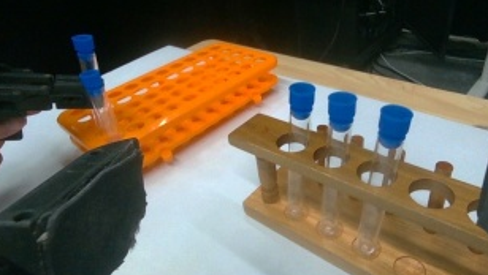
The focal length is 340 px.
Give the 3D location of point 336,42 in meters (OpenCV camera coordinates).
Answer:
(0.437, -0.451, 1.577)

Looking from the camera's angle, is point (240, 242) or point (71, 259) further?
point (240, 242)

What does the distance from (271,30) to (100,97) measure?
4.735 feet

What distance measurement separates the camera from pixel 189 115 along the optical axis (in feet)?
1.208

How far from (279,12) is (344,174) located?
1.505m

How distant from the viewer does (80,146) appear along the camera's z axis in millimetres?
380

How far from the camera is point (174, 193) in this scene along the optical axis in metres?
0.333

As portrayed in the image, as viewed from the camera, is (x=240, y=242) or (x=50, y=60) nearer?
(x=240, y=242)

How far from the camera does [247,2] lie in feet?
5.255

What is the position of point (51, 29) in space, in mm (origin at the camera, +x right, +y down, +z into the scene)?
(-571, -325, 1070)

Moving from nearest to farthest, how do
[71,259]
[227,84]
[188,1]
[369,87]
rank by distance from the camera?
1. [71,259]
2. [227,84]
3. [369,87]
4. [188,1]

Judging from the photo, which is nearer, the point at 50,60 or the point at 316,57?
the point at 50,60

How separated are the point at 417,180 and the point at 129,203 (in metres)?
0.158

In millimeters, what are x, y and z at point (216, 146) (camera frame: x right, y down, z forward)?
(-30, 9, 384)

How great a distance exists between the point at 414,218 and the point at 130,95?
33.8cm

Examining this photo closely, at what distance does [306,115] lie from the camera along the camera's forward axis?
209mm

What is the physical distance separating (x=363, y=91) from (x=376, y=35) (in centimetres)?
151.3

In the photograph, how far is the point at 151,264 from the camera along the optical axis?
27.3 cm

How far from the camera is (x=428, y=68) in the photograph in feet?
5.583

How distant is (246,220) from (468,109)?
0.306 metres

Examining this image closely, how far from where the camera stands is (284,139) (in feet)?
0.782

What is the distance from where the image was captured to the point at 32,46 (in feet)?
3.404

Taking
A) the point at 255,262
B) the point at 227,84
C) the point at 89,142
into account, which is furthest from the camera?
the point at 227,84
